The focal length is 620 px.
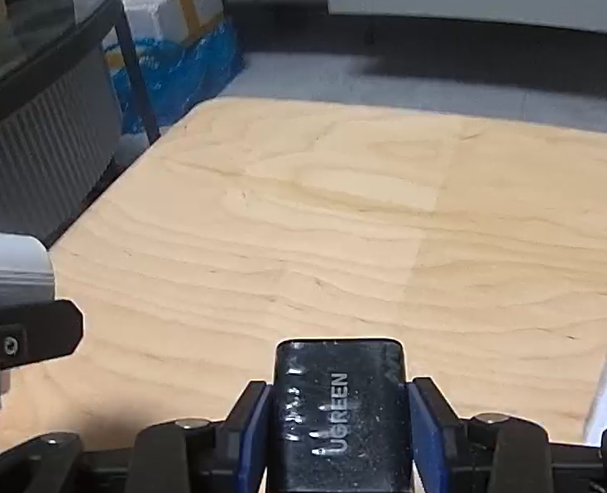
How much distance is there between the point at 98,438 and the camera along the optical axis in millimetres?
261

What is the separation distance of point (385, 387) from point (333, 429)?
0.01 metres

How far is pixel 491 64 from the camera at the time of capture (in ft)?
4.48

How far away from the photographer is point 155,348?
30.0 cm

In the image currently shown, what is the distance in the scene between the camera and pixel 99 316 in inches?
12.68

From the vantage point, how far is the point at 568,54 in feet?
4.47

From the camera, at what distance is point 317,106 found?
0.47 meters

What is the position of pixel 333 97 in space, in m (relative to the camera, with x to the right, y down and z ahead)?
(0.066, -0.334, 1.347)

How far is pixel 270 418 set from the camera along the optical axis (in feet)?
0.41

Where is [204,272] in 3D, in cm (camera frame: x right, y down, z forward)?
(-5.5, 1.4, 33.8)

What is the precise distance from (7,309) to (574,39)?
1.59 m

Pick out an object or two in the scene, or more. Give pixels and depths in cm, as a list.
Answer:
- black UGREEN charger [341,425]: 12.3 cm

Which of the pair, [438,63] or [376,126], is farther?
[438,63]

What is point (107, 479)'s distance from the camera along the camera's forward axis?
0.08m

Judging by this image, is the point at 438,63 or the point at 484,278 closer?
the point at 484,278

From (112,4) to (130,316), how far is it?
507 millimetres

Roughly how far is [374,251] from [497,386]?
108mm

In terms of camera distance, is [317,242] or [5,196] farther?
[5,196]
